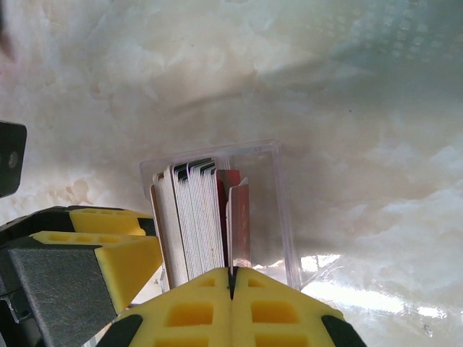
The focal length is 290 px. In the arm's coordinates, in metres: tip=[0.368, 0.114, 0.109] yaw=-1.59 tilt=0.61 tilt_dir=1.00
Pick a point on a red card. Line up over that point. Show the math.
Red card: pixel (239, 217)
Spot straight below the gripper: (312, 212)
Error right in the picture: about -0.017 m
Error up in the picture: about 0.011 m
Picture right, in the arm's axes = (cos(yaw), sin(yaw)) = (cos(-1.59), sin(-1.59)) = (-0.019, -1.000)
Picture up, in the arm's axes = (-sin(yaw), cos(yaw)) = (1.000, -0.019)
Move = error right * picture right + error up * picture up = -0.017 * (-0.019, -1.000) + 0.011 * (1.000, -0.019) = (0.011, 0.017) m
New position = tip + move = (0.368, 0.114) + (0.011, 0.017) = (0.379, 0.131) m
Distance to move = sqrt(0.011^2 + 0.017^2) = 0.02025 m
Lined up to begin with (within 0.02 m)? 0.02025 >= 0.02, so no
